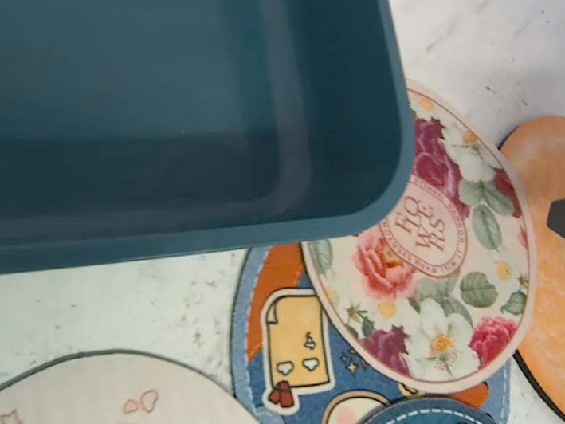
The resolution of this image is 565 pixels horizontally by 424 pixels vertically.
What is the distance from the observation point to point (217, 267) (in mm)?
261

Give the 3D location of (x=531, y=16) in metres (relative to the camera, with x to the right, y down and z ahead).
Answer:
(0.202, -0.151, 0.448)

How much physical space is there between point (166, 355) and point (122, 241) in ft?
0.290

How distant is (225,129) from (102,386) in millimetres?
127

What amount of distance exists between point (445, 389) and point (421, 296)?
4.9 cm

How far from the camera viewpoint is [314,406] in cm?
27.0

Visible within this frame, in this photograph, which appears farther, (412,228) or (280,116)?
(412,228)

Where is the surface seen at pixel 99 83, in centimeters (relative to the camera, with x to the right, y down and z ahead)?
(-8.7, -5.7, 24.4)

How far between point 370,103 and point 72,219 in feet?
0.478

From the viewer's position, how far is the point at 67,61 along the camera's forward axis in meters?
0.239

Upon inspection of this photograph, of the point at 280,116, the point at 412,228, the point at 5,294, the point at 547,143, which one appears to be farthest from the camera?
the point at 547,143

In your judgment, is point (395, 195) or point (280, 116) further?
point (280, 116)

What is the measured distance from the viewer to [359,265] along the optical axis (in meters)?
0.303

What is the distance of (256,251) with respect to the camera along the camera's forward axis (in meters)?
0.271

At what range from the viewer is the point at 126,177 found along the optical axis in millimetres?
242

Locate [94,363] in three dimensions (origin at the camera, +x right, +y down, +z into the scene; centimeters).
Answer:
(-7.9, 5.9, 22.3)

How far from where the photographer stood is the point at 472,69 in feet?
1.296

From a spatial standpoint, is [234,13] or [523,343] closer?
[234,13]

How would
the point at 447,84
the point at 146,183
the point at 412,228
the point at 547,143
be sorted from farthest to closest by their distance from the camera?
the point at 547,143 → the point at 447,84 → the point at 412,228 → the point at 146,183

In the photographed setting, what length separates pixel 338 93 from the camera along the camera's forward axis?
278mm

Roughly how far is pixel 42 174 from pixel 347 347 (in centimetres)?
17.0

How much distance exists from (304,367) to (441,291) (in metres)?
0.104

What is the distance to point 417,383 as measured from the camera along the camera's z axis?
0.304 metres
